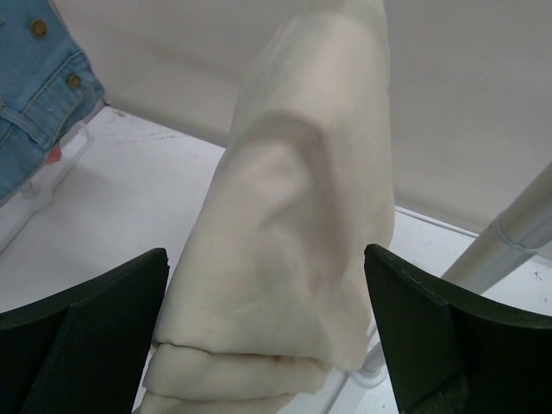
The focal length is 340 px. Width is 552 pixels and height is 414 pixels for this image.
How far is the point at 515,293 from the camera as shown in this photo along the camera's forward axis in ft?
1.83

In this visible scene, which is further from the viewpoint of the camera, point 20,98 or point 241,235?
point 20,98

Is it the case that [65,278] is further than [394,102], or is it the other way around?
[65,278]

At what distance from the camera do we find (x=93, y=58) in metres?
0.74

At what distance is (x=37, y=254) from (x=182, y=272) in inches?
25.96

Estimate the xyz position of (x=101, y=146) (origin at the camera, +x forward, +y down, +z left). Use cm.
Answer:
(77.6, -14.5, 40.4)

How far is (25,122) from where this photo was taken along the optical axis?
1.054 feet

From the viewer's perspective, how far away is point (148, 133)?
0.79 m

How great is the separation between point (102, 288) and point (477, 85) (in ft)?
1.56

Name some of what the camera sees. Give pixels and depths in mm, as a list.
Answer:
- trousers (285,216): 156 mm

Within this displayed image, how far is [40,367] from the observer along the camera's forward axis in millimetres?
70

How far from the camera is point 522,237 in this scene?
5.21 inches

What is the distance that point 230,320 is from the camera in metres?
0.13

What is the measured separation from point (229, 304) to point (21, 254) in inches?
27.29

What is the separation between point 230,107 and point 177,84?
0.12 meters

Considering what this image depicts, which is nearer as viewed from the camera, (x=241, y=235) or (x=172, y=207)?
(x=241, y=235)

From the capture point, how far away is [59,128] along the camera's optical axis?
0.35m

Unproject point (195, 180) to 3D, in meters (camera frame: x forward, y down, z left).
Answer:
(0.711, -0.060, 0.172)
